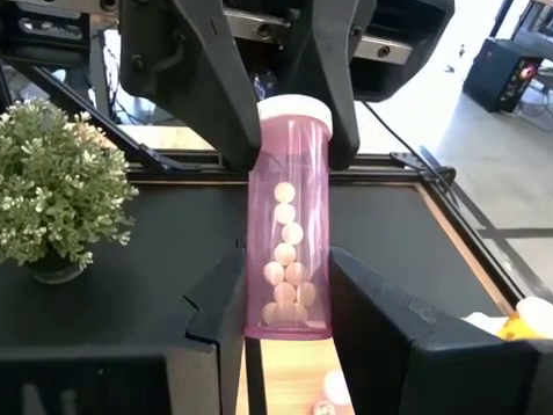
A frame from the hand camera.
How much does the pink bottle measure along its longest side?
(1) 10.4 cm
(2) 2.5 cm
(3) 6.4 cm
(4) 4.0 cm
(3)
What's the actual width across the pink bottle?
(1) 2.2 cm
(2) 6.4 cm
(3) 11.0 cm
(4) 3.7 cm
(1)
